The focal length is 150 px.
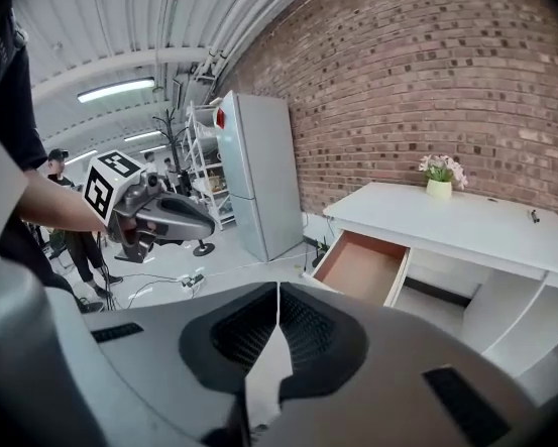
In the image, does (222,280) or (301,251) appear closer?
(222,280)

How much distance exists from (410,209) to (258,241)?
120.0 cm

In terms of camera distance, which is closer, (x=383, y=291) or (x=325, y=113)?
(x=383, y=291)

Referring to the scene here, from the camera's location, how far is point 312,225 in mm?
1654

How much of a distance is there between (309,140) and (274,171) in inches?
17.01

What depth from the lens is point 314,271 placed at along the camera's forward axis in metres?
0.613

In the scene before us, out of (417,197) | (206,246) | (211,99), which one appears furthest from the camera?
(211,99)

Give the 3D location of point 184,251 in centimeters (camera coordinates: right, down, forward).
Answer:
(-135.4, 42.6, 199.3)

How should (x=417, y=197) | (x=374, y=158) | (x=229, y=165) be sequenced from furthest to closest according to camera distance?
(x=229, y=165) → (x=374, y=158) → (x=417, y=197)

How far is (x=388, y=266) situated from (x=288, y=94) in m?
1.645

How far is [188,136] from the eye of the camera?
250.8 centimetres

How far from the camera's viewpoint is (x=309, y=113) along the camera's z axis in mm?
1138

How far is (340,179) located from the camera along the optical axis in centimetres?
118.4

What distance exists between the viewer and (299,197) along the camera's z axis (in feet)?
5.472

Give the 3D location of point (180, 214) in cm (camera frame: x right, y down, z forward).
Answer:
(-14.2, -1.1, 19.7)

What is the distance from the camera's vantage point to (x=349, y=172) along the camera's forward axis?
109.5cm

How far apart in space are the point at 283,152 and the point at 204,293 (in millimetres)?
1473

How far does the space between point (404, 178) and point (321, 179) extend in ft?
2.315

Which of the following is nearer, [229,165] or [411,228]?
[411,228]

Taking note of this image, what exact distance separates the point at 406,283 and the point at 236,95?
1.945 metres

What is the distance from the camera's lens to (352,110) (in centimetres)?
85.4

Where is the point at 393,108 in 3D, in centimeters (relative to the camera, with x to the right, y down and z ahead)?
(70.9, -69.2, 65.2)

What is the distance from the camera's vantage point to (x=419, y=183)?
2.382 feet
